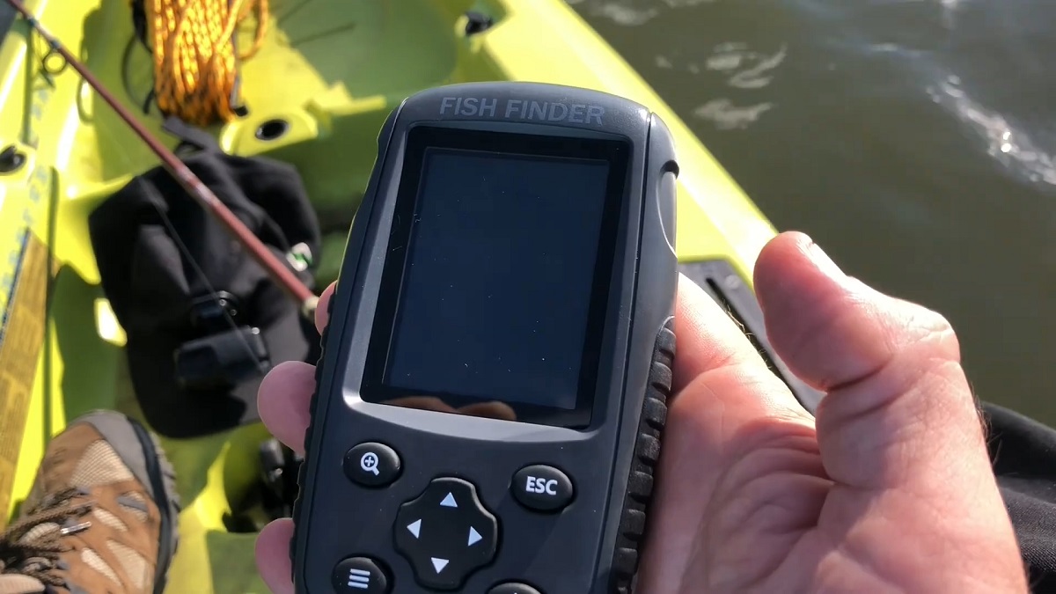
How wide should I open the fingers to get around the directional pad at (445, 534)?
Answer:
2.2 cm
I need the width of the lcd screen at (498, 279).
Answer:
4.5 cm
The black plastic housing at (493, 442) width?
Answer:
7.1 cm
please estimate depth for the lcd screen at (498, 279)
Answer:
25.6 cm
